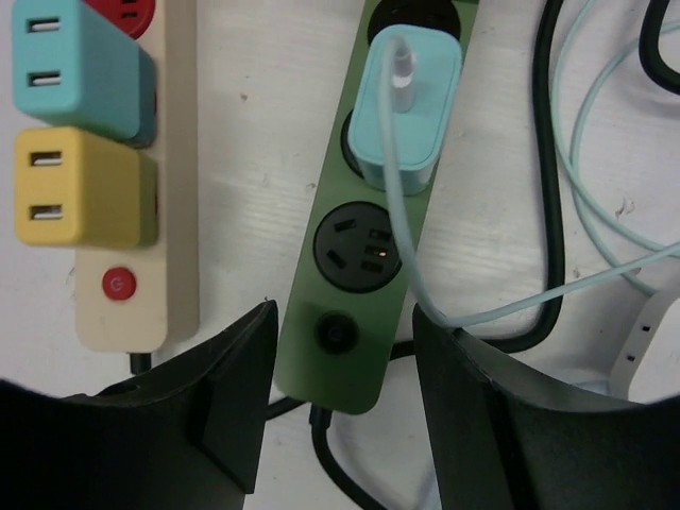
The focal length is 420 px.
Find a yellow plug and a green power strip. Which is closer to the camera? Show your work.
Yellow plug: at (80, 186), depth ≈ 13.6 cm
Green power strip: at (367, 271), depth ≈ 16.6 cm
Compare the depths: 13.6 < 16.6
Closer to the camera: yellow plug
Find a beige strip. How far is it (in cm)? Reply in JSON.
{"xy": [175, 159], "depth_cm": 18.9}
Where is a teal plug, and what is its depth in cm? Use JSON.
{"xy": [74, 64], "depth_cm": 13.6}
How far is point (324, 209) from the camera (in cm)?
17.0
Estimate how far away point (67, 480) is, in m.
0.044
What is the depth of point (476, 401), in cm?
7.6
